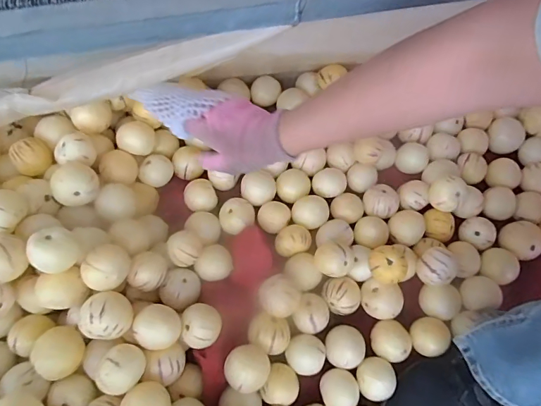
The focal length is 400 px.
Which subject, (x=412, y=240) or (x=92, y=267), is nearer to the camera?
(x=92, y=267)

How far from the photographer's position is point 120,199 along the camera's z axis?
50.6cm

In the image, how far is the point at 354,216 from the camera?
0.571m

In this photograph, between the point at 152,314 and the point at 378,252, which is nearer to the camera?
the point at 152,314

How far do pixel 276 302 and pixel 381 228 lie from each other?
17.8 centimetres

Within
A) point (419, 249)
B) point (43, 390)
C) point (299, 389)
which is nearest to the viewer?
point (43, 390)

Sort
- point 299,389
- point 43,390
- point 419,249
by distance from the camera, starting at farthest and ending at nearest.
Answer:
point 419,249, point 299,389, point 43,390

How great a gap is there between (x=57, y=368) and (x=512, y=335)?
45.7 cm

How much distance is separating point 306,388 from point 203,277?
0.187m

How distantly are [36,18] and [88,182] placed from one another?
193 mm

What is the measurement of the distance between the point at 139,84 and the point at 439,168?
0.419 meters

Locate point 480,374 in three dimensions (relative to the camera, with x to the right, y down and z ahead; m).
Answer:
(0.223, 0.182, 0.422)

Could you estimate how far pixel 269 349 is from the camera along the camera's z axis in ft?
1.574

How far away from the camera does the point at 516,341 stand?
0.353 m

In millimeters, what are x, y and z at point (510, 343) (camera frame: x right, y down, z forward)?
(219, 129, 363)

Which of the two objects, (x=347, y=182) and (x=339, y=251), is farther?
(x=347, y=182)

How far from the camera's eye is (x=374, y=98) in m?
0.333

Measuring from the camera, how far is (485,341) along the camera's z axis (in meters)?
0.403

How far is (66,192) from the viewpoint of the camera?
0.465 metres

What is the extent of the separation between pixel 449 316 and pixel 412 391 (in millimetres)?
108

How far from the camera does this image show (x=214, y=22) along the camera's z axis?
35.9cm

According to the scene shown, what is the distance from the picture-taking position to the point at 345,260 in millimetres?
498

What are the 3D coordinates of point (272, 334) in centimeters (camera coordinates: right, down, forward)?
(0.2, 16.1, 48.6)
